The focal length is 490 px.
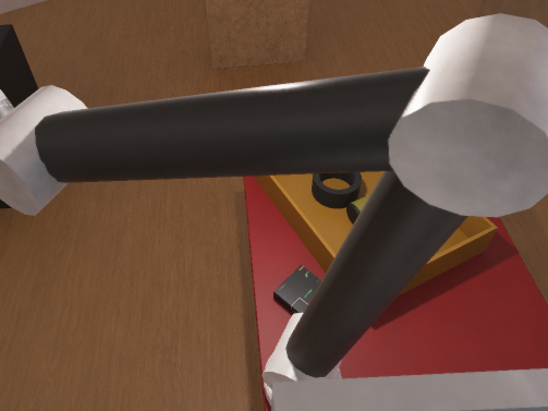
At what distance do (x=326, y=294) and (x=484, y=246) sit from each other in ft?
1.867

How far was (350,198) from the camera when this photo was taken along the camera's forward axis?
106.5 centimetres

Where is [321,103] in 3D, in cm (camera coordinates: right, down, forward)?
(3.3, -7.3, 34.6)

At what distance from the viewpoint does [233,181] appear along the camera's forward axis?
6.560ft

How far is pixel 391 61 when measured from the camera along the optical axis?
254.4 centimetres

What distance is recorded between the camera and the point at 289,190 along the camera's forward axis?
1.111m

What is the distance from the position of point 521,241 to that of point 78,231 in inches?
63.27

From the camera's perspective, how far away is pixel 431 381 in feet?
0.987

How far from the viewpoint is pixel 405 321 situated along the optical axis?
0.924 m

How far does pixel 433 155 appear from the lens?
32.1 centimetres

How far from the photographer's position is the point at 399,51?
8.532 ft

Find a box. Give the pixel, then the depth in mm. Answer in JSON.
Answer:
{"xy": [296, 290], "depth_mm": 927}

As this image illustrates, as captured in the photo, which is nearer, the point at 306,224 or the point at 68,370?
the point at 306,224

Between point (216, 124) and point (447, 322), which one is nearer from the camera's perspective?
point (216, 124)

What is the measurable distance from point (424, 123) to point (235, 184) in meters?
1.700

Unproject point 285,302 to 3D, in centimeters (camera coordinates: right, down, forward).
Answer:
(1.9, 17.4, 91.3)

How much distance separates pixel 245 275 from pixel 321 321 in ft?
3.782
